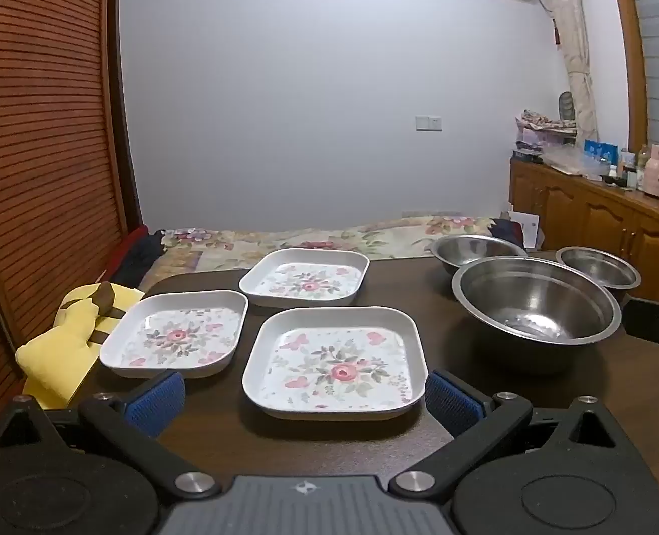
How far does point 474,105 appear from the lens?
2.09 m

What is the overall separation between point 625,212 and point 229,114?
2.13 m

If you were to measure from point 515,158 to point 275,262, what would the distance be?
7.234 feet

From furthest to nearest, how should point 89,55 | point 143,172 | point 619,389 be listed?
point 143,172
point 89,55
point 619,389

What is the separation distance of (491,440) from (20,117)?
3.539ft

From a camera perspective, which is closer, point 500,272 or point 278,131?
point 500,272

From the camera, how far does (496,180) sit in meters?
2.28

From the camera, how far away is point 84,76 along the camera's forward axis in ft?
3.00

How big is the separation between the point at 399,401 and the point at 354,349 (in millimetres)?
78

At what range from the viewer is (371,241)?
141.5 centimetres

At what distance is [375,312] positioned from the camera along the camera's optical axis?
376 millimetres

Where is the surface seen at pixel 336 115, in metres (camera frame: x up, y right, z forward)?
(0.901, 0.047, 2.094)

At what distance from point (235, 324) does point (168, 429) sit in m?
0.16

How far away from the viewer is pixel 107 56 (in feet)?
3.36

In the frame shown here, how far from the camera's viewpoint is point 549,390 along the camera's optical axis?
0.28 metres

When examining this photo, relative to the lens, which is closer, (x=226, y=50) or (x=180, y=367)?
(x=180, y=367)

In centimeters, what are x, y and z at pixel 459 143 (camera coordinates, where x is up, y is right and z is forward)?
(78.9, 83.1, 218.6)

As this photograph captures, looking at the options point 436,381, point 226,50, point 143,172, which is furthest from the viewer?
point 143,172

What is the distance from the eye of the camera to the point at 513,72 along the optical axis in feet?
6.56

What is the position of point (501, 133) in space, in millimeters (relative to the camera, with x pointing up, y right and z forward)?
(884, 1129, 2160)

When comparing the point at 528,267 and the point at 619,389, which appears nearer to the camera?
the point at 619,389

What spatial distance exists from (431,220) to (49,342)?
4.717 ft

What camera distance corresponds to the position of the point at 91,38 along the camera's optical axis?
0.91m
